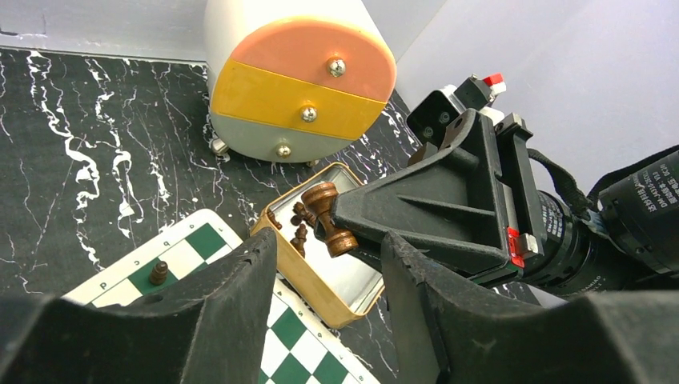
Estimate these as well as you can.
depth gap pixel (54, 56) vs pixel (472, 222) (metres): 0.283
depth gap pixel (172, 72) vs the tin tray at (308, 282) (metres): 0.118
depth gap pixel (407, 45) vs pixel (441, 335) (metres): 0.812
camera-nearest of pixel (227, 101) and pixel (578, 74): pixel (227, 101)
